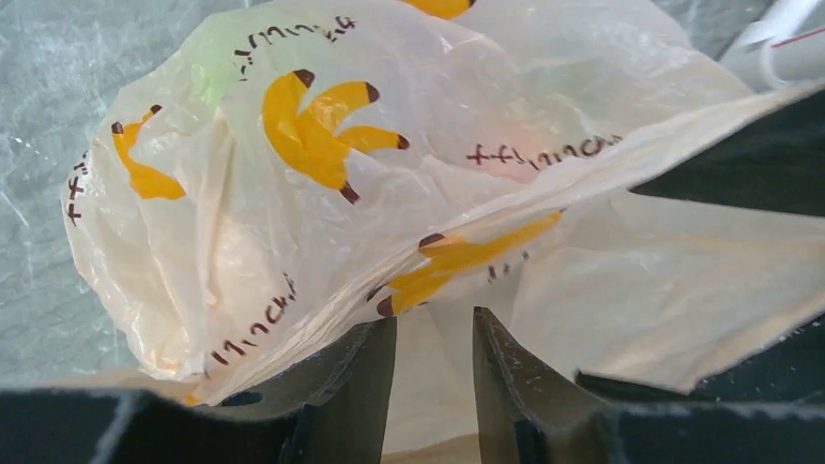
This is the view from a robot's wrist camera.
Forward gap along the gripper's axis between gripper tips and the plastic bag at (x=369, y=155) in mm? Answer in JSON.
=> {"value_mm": 61}
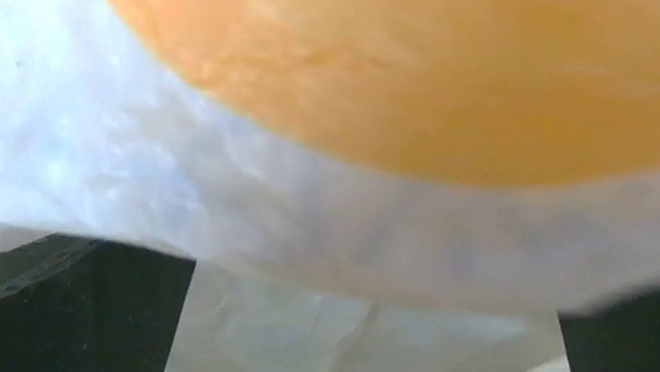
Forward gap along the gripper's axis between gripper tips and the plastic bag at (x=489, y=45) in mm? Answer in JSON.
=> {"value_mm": 54}
